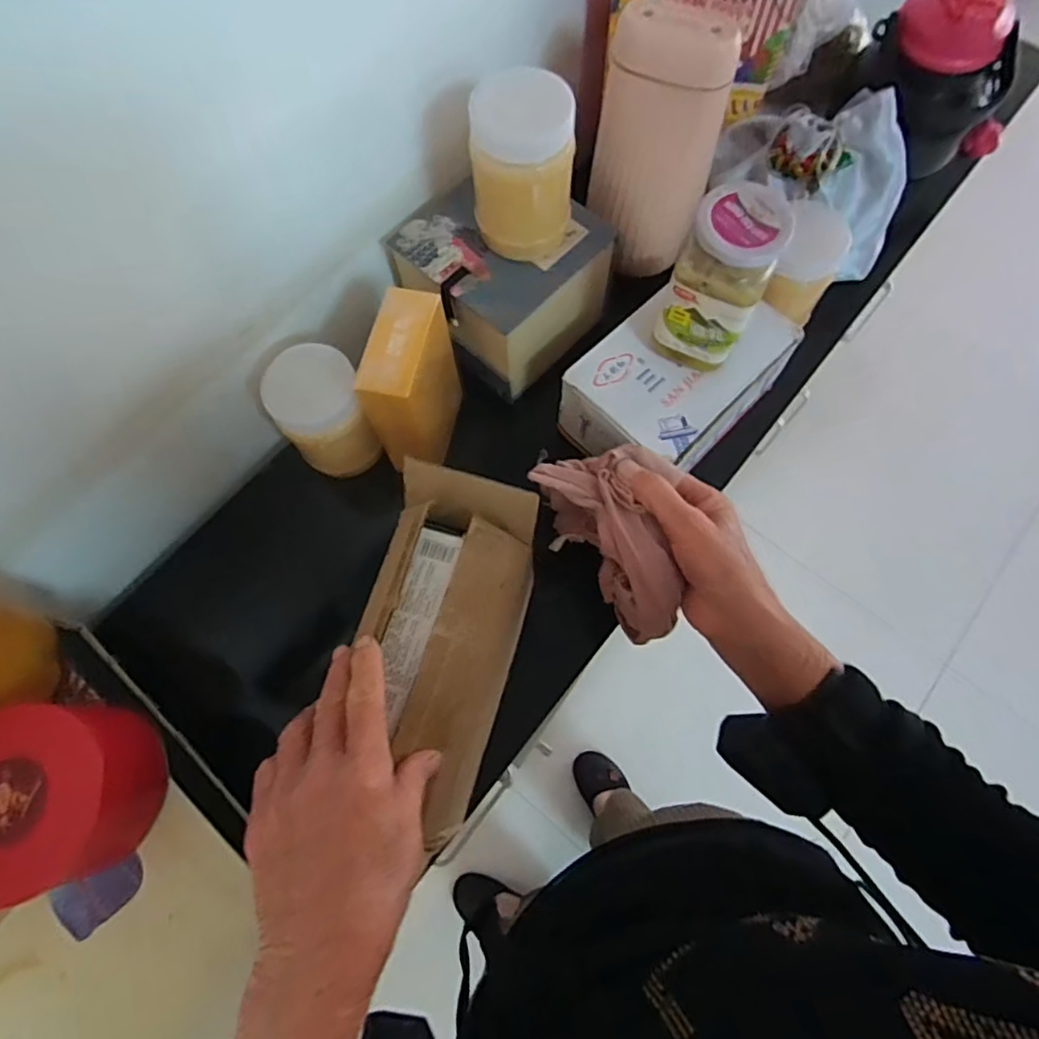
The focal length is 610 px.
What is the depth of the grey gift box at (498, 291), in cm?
54.2
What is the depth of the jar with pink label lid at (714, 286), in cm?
43.4
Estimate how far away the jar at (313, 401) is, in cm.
47.8
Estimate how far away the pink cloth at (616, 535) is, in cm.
40.5
